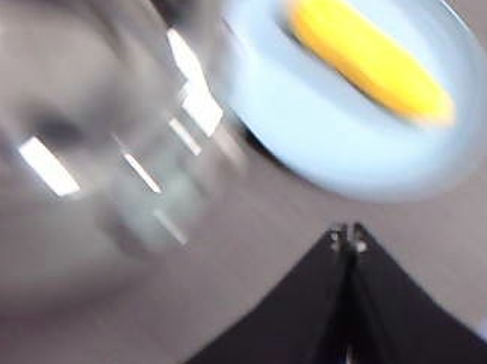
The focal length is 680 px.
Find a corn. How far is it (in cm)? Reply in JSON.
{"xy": [366, 55], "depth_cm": 49.1}
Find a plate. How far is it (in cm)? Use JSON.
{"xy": [291, 123], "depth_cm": 47.8}
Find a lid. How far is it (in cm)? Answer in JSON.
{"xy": [18, 32], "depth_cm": 43.9}
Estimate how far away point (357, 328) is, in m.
0.105
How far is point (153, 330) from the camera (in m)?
0.394
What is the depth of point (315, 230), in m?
0.446
